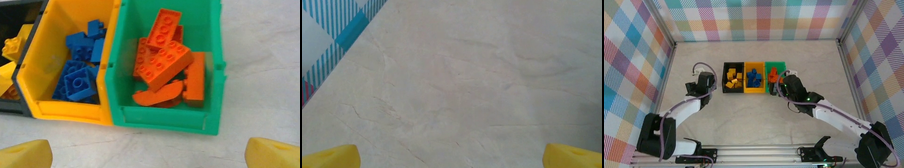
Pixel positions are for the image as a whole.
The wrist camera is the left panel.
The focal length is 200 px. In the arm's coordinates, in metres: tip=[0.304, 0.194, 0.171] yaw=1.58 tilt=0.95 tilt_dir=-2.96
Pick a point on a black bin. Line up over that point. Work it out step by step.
Black bin: pixel (8, 16)
Going straight down, the gripper lands at: (178, 164)
Error right in the image ~ -0.274 m
Error up in the image ~ 0.240 m
Image right, in the arm's axes = (cos(yaw), sin(yaw)) = (cos(1.58), sin(1.58)) = (-0.009, 1.000)
Image up, in the arm's axes = (-sin(yaw), cos(yaw)) = (-1.000, -0.009)
Move = error right * image right + error up * image up = -0.274 * (-0.009, 1.000) + 0.240 * (-1.000, -0.009) = (-0.238, -0.276) m
Target = tip + move = (0.304, 0.194) + (-0.238, -0.276) = (0.066, -0.082) m
Distance to move = sqrt((-0.238)**2 + (-0.276)**2) = 0.364 m
Lined up before the move (within 0.02 m)? 0.364 >= 0.02, so no
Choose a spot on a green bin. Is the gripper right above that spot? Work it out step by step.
Green bin: pixel (167, 121)
Going straight down, the gripper lands at: (178, 164)
Error right in the image ~ -0.006 m
Error up in the image ~ 0.041 m
Image right, in the arm's axes = (cos(yaw), sin(yaw)) = (cos(1.58), sin(1.58)) = (-0.009, 1.000)
Image up, in the arm's axes = (-sin(yaw), cos(yaw)) = (-1.000, -0.009)
Move = error right * image right + error up * image up = -0.006 * (-0.009, 1.000) + 0.041 * (-1.000, -0.009) = (-0.041, -0.006) m
Target = tip + move = (0.304, 0.194) + (-0.041, -0.006) = (0.263, 0.188) m
Distance to move = sqrt((-0.041)**2 + (-0.006)**2) = 0.041 m
Lined up (within 0.02 m)? 0.041 >= 0.02, so no
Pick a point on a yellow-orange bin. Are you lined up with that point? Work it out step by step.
Yellow-orange bin: pixel (63, 110)
Going straight down, the gripper lands at: (178, 164)
Error right in the image ~ -0.139 m
Error up in the image ~ 0.063 m
Image right, in the arm's axes = (cos(yaw), sin(yaw)) = (cos(1.58), sin(1.58)) = (-0.009, 1.000)
Image up, in the arm's axes = (-sin(yaw), cos(yaw)) = (-1.000, -0.009)
Move = error right * image right + error up * image up = -0.139 * (-0.009, 1.000) + 0.063 * (-1.000, -0.009) = (-0.062, -0.140) m
Target = tip + move = (0.304, 0.194) + (-0.062, -0.140) = (0.242, 0.054) m
Distance to move = sqrt((-0.062)**2 + (-0.140)**2) = 0.153 m
Lined up (within 0.02 m)? 0.153 >= 0.02, so no
